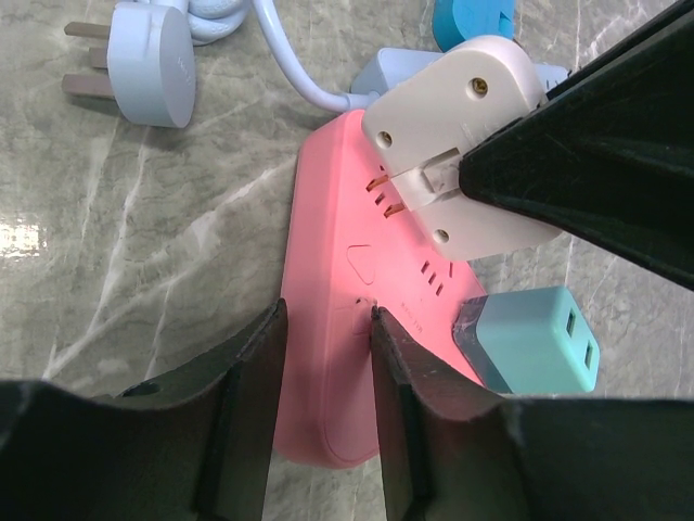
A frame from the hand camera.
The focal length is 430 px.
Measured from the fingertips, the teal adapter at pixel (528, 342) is 7.7 cm away.
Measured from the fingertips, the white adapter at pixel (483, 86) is 8.6 cm away.
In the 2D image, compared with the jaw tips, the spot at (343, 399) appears lower.
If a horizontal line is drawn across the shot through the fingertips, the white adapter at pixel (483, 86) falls above it.
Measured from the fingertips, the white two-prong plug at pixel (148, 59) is 9.6 cm away.
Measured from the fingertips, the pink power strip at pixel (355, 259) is 2.1 cm away.
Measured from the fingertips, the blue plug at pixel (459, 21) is 18.9 cm away.
